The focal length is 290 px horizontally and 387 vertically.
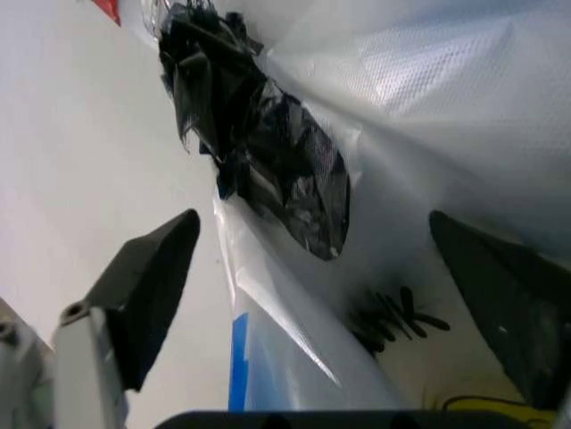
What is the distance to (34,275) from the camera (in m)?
0.544

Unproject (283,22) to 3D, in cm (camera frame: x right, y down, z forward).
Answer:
(0.0, -8.0, 15.9)

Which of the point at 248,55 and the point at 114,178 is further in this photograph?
the point at 114,178

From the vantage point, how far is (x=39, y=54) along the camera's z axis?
0.899 feet

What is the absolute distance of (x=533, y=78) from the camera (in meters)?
0.100

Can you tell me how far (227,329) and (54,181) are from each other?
26.3cm

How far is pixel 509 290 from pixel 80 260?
50.1 centimetres

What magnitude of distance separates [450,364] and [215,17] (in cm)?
18.8

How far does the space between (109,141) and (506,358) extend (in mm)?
316

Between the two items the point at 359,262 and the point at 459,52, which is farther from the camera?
the point at 359,262

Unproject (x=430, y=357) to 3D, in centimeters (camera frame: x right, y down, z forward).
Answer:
(8.6, 6.0, 16.7)

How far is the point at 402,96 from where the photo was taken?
0.127m

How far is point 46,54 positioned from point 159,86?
0.139 m

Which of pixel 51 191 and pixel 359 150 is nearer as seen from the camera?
pixel 359 150

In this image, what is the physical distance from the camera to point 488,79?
0.359ft

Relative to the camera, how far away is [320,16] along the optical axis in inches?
5.86

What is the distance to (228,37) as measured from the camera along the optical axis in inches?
5.68

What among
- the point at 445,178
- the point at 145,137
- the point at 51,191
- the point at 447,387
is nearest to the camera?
the point at 445,178

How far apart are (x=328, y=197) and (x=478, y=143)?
0.202ft

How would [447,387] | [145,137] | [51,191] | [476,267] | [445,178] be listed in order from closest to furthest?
1. [476,267]
2. [445,178]
3. [447,387]
4. [145,137]
5. [51,191]

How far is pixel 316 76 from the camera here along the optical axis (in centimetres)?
14.7

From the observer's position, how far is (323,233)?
0.455ft

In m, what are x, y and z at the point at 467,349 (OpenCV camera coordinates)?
(0.097, 0.052, 0.151)
